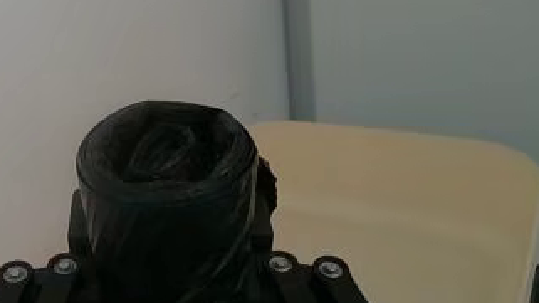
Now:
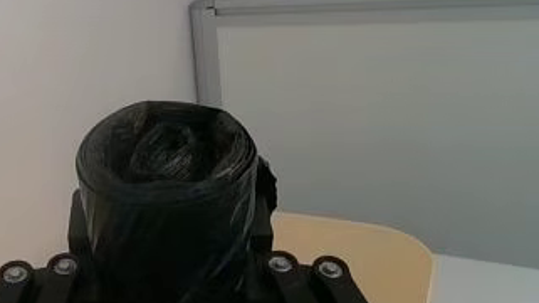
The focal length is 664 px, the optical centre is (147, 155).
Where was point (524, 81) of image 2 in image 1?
out of view
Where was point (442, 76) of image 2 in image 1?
out of view
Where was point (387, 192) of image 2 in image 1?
[484, 114]
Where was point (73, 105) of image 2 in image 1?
[169, 25]
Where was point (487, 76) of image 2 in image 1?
out of view
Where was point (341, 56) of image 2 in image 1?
out of view
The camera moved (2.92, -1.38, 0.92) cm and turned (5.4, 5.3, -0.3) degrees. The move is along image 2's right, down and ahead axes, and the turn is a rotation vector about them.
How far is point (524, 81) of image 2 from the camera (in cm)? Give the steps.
Match in image 1: out of view, so can't triangulate
Estimated depth ≈ 60.4 cm
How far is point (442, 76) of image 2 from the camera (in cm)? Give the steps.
Match in image 1: out of view, so can't triangulate
Estimated depth ≈ 63.3 cm
